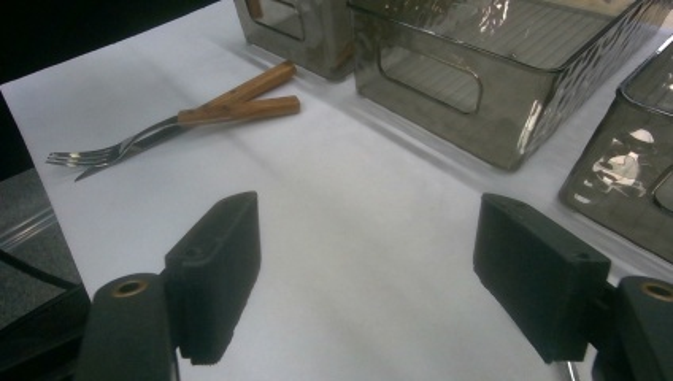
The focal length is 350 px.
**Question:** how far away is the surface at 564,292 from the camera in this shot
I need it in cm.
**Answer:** Somewhere near 6.9 centimetres.

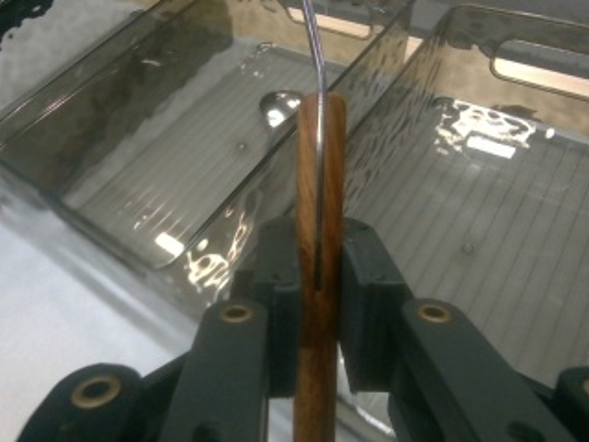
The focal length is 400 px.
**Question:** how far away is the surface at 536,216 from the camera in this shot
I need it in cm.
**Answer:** Somewhere near 26.1 centimetres.

